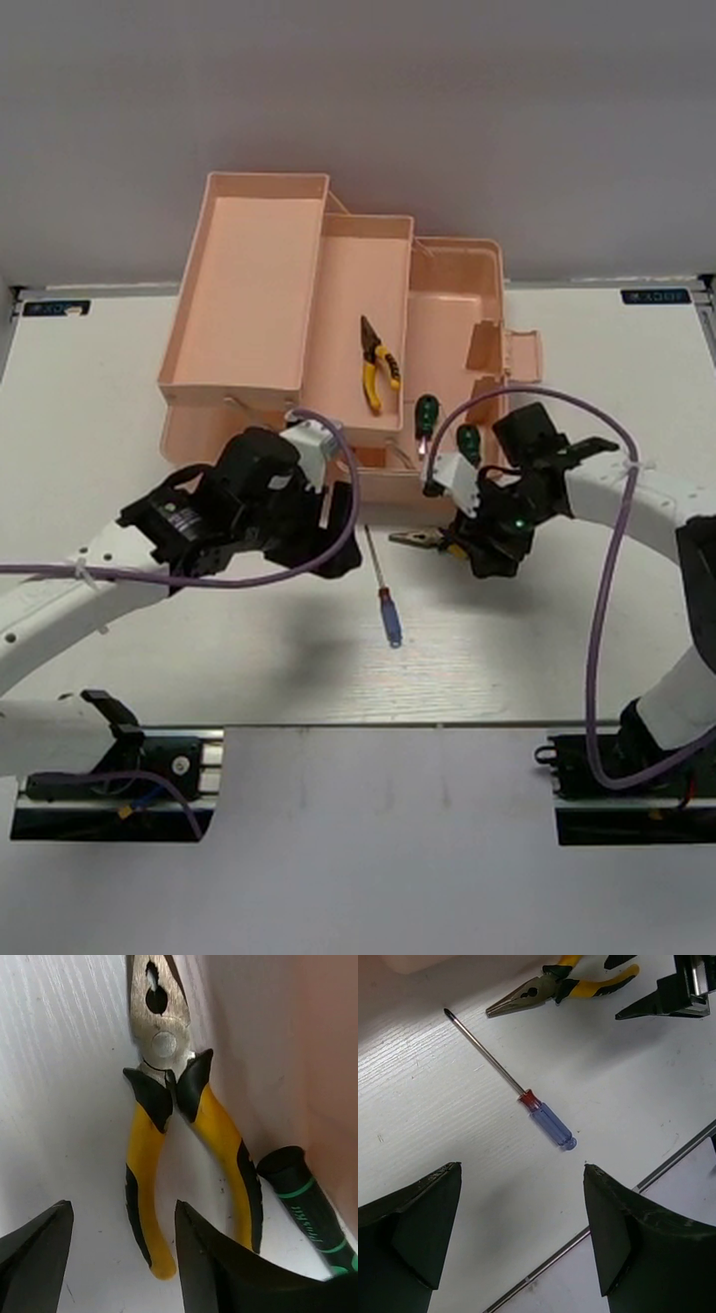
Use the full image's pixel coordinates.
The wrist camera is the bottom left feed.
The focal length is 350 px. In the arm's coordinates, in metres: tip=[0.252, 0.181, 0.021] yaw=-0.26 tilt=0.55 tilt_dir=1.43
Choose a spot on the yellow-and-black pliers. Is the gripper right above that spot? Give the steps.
Yellow-and-black pliers: pixel (153, 1104)
Where the gripper would land: (123, 1205)
Gap right in the image ~ 0.013 m
Gap up in the image ~ 0.046 m
Image right, in the arm's axes = (cos(yaw), sin(yaw)) = (cos(-0.26), sin(-0.26)) = (0.966, -0.257)
Image up, in the arm's axes = (-sin(yaw), cos(yaw)) = (0.257, 0.966)
Move = gap right * image right + gap up * image up = 0.013 * (0.966, -0.257) + 0.046 * (0.257, 0.966) = (0.024, 0.041) m
New position = tip + move = (0.252, 0.181) + (0.024, 0.041) = (0.276, 0.222) m
Distance to move = sqrt(0.024**2 + 0.041**2) = 0.048 m
Lined up (within 0.02 m)? 0.048 >= 0.02, so no
